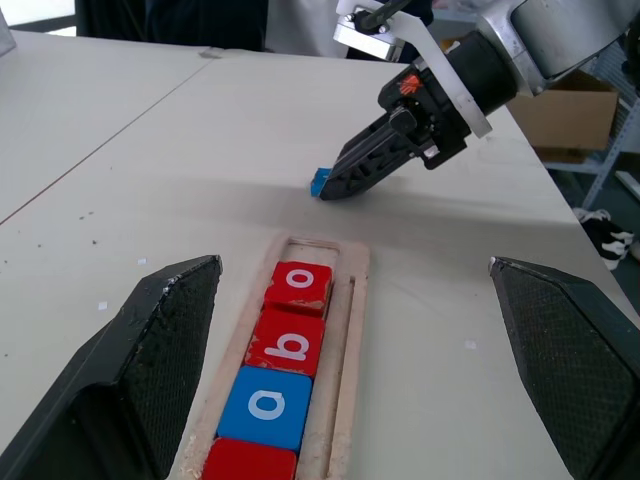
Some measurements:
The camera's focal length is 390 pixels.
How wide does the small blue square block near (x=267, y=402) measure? 3 cm
